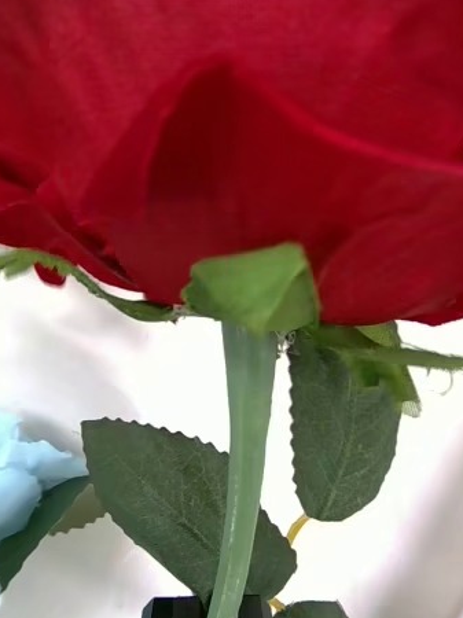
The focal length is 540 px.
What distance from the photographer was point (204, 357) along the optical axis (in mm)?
221

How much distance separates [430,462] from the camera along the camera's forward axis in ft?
0.707

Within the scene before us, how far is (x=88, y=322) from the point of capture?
224 millimetres

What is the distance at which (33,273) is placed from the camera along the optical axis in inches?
8.91

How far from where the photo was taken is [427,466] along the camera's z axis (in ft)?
0.707

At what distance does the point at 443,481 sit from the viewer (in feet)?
0.706

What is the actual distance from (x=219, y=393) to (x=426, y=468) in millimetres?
88

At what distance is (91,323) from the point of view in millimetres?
224

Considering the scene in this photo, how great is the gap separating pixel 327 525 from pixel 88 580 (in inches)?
4.16

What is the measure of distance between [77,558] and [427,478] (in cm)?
15.1

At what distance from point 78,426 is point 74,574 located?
0.066 meters

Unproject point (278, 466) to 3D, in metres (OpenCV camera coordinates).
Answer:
(0.019, 0.064, 0.219)

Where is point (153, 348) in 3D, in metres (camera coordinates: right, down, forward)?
(-0.033, 0.016, 0.222)

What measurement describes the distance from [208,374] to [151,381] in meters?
0.024

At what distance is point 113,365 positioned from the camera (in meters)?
0.223

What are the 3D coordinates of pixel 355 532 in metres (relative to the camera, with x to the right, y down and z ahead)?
(0.050, 0.091, 0.217)

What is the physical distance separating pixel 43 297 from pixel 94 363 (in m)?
0.036

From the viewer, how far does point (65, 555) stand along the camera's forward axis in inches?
8.83
